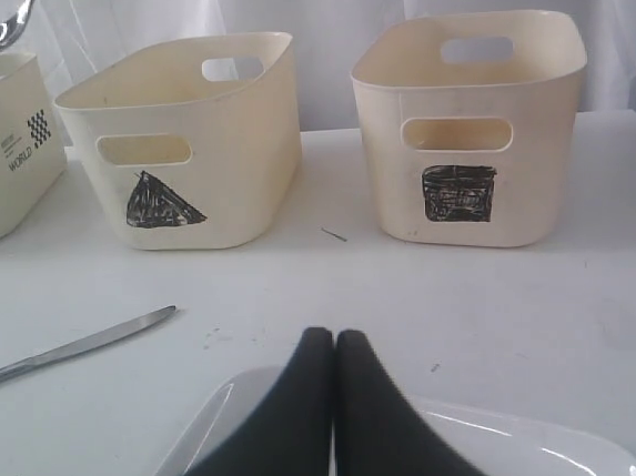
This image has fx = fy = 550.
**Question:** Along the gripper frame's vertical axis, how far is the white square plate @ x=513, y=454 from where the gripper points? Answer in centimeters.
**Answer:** Shift 16.6 centimeters down.

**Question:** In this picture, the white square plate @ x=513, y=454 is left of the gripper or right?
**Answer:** The white square plate @ x=513, y=454? right.

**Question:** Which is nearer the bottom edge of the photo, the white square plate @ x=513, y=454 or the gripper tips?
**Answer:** The white square plate @ x=513, y=454 is closer to the bottom edge than the gripper tips.

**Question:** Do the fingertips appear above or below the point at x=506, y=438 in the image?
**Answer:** In the image, the fingertips are above the point at x=506, y=438.

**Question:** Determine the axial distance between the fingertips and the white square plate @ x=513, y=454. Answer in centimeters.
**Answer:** Roughly 15.3 centimeters.

